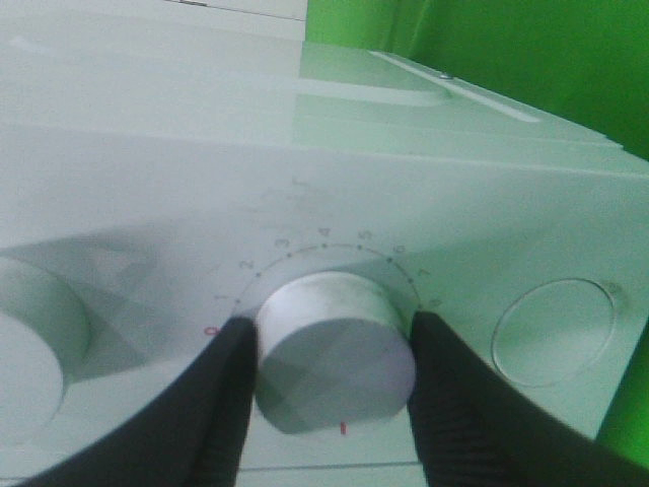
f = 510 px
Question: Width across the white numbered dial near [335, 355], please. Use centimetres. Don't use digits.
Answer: Three centimetres.

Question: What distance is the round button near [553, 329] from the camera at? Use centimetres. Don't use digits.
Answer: Thirteen centimetres.

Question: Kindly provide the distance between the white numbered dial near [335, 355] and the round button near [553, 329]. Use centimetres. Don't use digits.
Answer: Six centimetres.

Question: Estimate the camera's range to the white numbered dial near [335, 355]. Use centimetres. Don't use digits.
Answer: Eleven centimetres.

